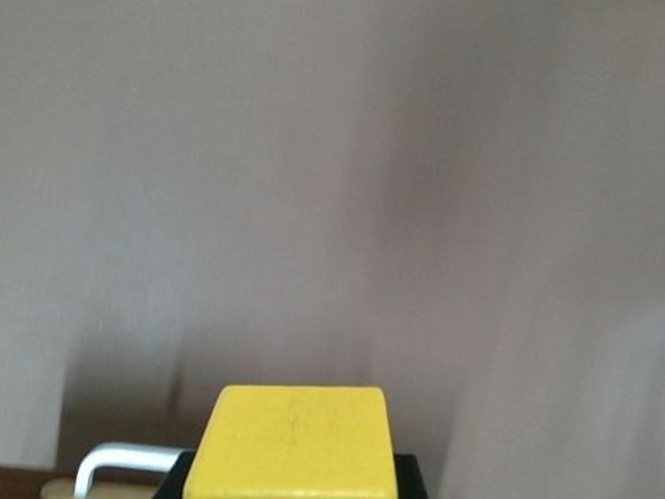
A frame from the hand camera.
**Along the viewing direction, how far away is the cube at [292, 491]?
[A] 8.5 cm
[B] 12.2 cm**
B

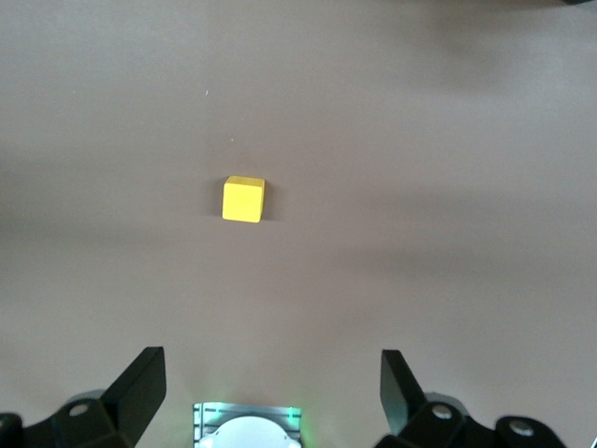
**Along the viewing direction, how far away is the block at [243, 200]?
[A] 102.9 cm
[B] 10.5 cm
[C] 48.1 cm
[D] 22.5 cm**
C

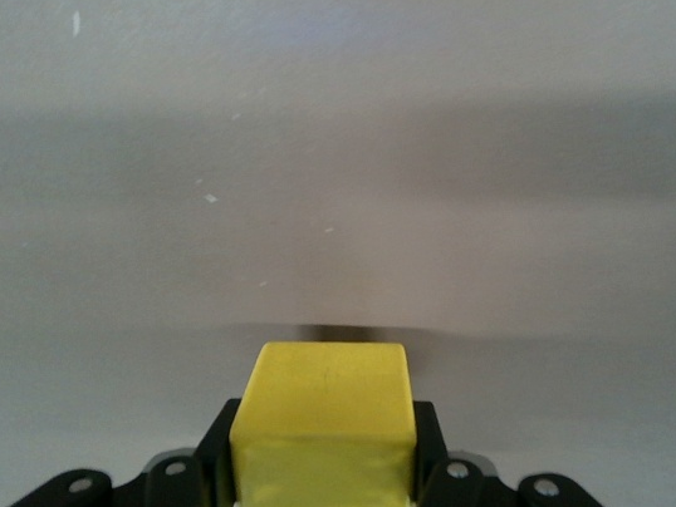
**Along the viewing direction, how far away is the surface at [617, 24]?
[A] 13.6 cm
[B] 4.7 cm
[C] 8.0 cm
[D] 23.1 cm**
A

